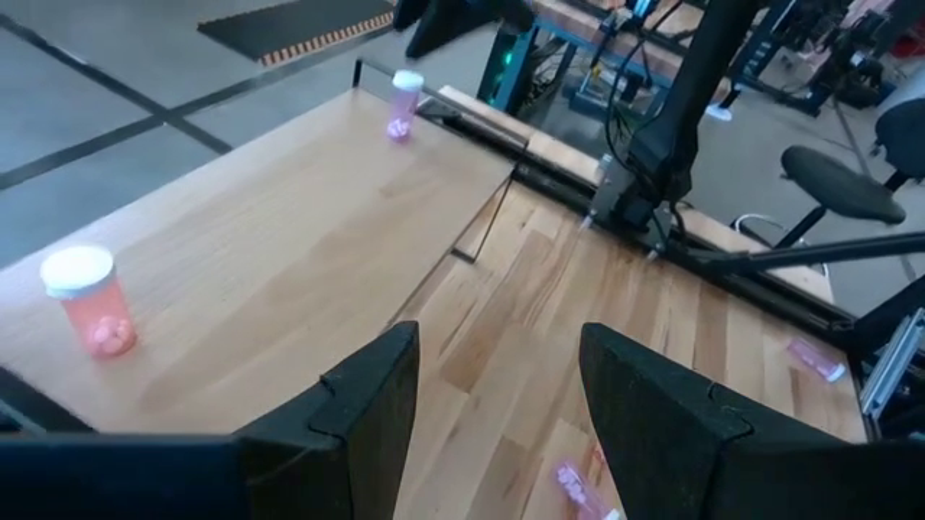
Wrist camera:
Fingertips to the small pink bottle located at (78, 267), what's the distance? 0.218 meters.
